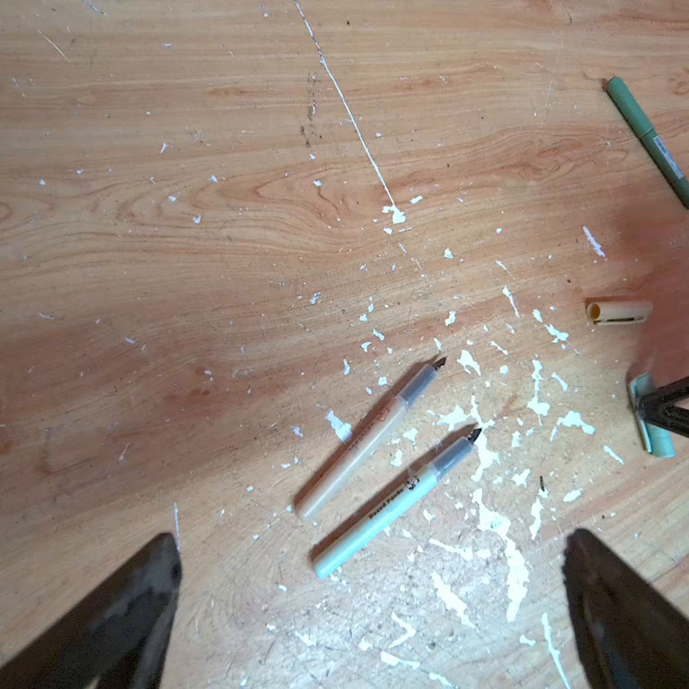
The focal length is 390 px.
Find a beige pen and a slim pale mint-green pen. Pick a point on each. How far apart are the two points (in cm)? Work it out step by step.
Beige pen: pixel (390, 412), depth ≈ 22.6 cm
Slim pale mint-green pen: pixel (421, 482), depth ≈ 22.3 cm
Gap across the image ≈ 4.1 cm
Depth gap = 22.6 − 22.3 = 0.3 cm
Distance = √(gap across the image² + depth gap²) = √(4.1² + 0.3²) = 4.1 cm
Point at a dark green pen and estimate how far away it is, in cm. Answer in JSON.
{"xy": [620, 94], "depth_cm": 36.6}
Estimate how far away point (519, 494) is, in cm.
25.0
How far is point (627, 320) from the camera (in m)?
0.308
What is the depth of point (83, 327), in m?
0.200
